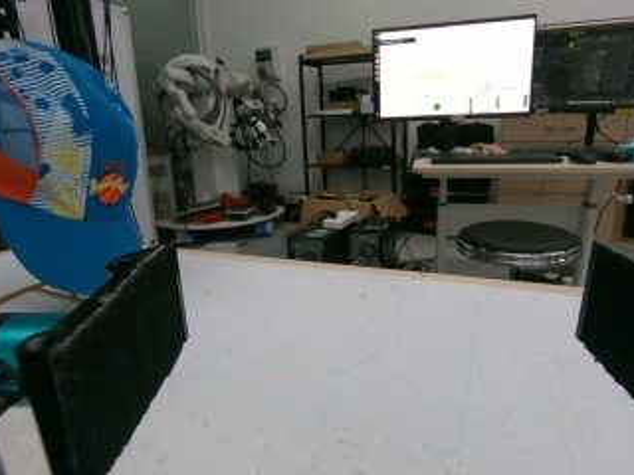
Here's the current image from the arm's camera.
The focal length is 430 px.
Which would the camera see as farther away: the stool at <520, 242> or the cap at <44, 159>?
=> stool
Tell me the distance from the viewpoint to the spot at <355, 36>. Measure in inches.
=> 121.3
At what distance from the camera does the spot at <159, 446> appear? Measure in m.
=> 0.252
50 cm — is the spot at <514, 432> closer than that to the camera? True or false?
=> True.
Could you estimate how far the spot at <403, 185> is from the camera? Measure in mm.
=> 2937
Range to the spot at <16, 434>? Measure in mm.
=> 266
